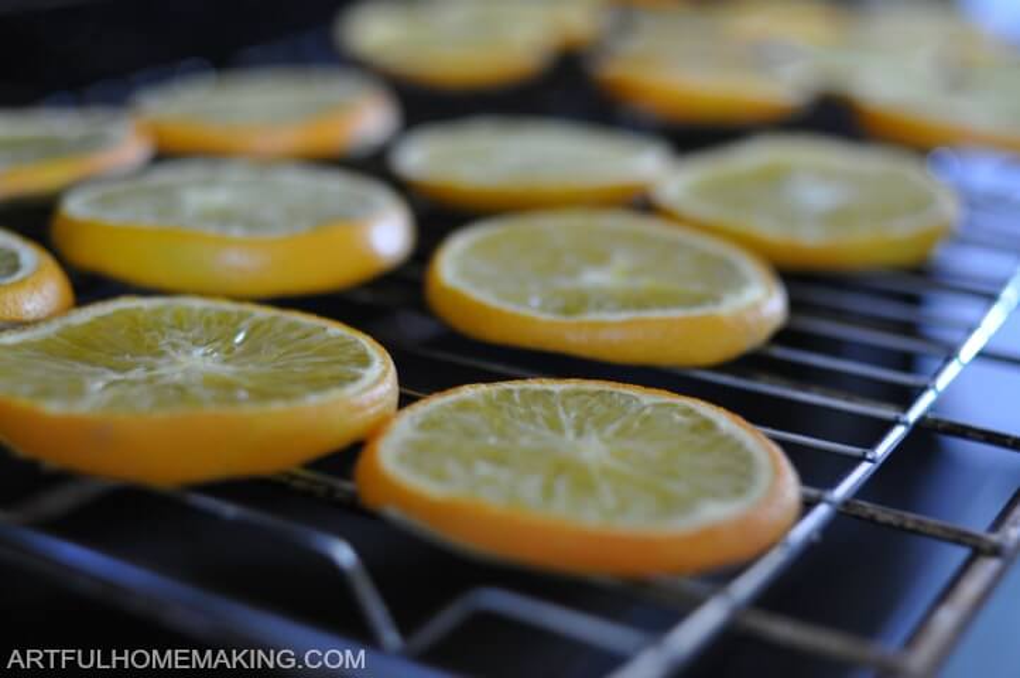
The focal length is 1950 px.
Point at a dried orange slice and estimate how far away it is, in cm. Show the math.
Position in the image: (581, 478)
Edge pixels: (360, 456), (797, 495)
Span in the image = √((797 - 360)² + (495 - 456)²) = 439 px
True span ≈ 6.9 cm
Depth = focal length · true span / span in the image = 1950 · 6.9 / 439 = 30.6 cm
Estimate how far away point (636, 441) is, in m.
0.318
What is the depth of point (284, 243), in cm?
40.3
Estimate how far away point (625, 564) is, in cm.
28.9
